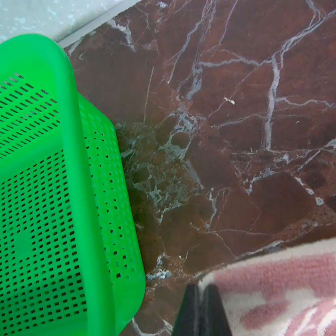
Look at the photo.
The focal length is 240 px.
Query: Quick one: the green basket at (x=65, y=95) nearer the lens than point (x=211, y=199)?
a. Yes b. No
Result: a
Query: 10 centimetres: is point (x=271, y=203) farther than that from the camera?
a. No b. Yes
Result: b
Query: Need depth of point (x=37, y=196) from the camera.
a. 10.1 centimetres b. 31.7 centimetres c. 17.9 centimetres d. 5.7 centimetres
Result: b
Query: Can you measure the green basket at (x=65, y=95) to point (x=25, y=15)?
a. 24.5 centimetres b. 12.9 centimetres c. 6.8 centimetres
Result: a
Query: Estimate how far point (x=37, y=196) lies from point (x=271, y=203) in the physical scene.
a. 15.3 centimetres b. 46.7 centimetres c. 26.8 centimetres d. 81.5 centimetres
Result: c
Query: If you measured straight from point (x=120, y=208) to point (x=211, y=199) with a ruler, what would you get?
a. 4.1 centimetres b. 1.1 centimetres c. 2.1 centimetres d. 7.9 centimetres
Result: d
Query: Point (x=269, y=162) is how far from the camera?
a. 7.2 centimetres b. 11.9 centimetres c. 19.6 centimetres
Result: c
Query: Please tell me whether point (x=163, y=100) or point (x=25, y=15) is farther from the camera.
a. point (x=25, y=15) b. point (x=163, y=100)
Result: a
